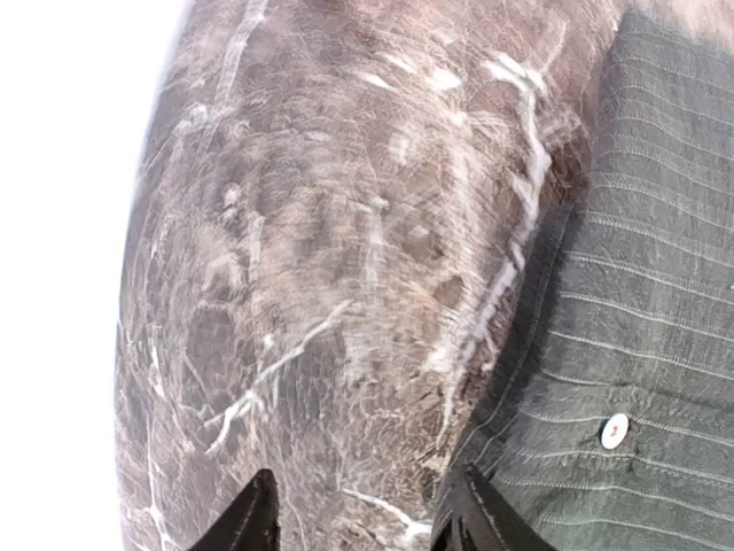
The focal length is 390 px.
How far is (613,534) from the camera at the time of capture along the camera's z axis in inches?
3.58

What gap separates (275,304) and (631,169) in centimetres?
20.0

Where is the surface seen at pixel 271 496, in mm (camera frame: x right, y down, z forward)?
(-20, 51, 80)

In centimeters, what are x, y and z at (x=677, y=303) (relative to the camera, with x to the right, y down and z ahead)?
(9.9, 0.8, 9.3)

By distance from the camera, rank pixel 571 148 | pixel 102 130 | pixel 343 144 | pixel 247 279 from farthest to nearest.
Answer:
1. pixel 102 130
2. pixel 247 279
3. pixel 343 144
4. pixel 571 148

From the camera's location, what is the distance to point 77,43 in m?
0.29

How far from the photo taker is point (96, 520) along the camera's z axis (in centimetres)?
33.9

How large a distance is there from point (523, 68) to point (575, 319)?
14.1 centimetres

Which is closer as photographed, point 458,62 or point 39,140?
point 458,62

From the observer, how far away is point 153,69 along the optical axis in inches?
14.85

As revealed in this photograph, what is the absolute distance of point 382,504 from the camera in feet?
0.61

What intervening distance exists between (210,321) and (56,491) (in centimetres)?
31.0

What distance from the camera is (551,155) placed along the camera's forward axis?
163 millimetres

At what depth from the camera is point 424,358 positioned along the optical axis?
18.6 cm

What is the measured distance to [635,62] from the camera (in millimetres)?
93

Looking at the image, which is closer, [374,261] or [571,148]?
[571,148]

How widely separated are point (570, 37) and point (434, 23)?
0.270ft
